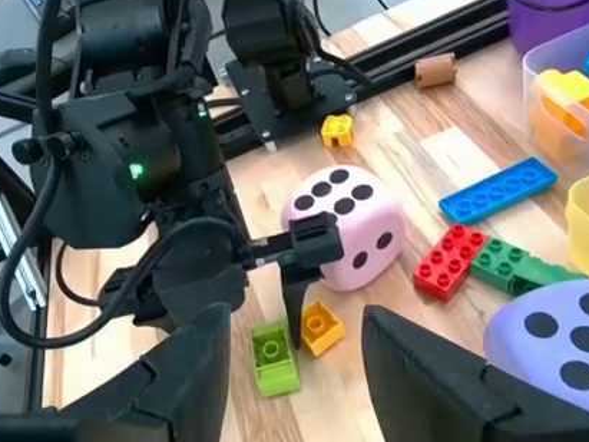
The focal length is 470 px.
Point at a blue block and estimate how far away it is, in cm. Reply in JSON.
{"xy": [526, 178], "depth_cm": 41.4}
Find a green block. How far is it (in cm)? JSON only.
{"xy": [274, 356], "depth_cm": 37.8}
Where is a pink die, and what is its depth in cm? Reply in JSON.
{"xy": [344, 191], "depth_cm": 37.8}
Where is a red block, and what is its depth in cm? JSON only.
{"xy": [440, 276], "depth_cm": 37.4}
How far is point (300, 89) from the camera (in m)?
0.548
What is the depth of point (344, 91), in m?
0.559
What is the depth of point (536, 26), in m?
0.460
